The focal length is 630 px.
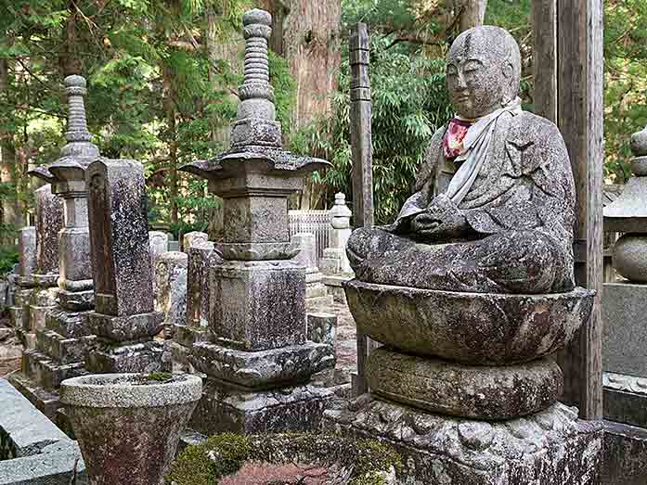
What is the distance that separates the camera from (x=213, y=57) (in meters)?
12.2

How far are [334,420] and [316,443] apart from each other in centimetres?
109

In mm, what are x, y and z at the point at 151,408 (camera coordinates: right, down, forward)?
(-782, 757, 2852)

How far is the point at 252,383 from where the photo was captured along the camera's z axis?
3953mm

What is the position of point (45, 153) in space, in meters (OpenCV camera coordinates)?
(-6.50, -2.09, 14.66)

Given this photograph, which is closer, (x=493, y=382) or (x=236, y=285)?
(x=493, y=382)

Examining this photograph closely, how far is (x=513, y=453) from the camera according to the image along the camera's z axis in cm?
252

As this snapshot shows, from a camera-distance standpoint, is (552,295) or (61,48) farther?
(61,48)

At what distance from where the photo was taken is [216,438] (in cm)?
223

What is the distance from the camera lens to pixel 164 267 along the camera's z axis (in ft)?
22.8

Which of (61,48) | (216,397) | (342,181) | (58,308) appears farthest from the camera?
(342,181)

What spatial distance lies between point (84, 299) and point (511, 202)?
4801 mm

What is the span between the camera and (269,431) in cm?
395

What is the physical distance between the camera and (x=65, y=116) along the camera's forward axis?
10945 mm

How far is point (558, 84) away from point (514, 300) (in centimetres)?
142

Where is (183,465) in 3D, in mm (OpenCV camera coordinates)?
(-443, 707, 1979)

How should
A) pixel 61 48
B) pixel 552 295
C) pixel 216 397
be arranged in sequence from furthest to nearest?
pixel 61 48, pixel 216 397, pixel 552 295

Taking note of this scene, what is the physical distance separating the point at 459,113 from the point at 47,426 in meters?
3.24

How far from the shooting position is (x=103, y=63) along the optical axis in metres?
9.97

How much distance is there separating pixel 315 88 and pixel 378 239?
13.4 meters

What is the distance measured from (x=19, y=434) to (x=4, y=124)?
821 centimetres

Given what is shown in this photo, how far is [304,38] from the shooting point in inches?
600

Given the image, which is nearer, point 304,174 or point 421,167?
point 421,167
